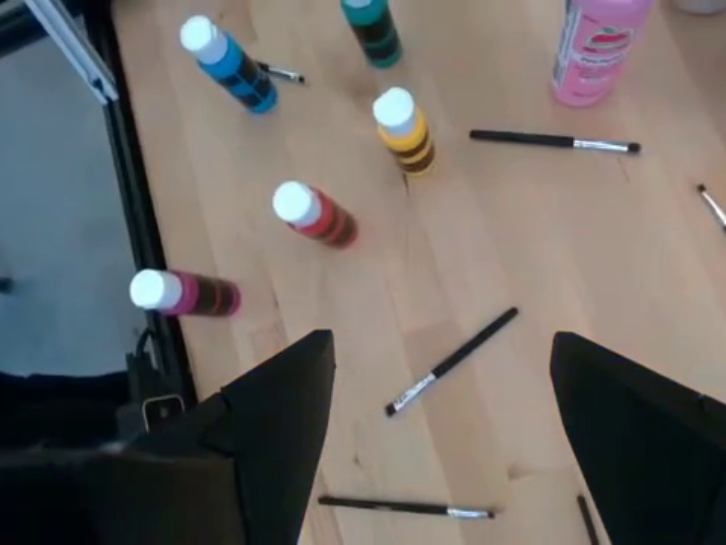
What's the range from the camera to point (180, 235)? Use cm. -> 46.6 cm
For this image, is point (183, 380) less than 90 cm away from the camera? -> yes
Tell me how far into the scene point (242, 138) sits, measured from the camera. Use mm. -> 460 mm
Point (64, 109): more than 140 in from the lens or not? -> no
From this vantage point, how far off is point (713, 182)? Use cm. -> 34.7 cm
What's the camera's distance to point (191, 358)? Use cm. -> 44.7 cm
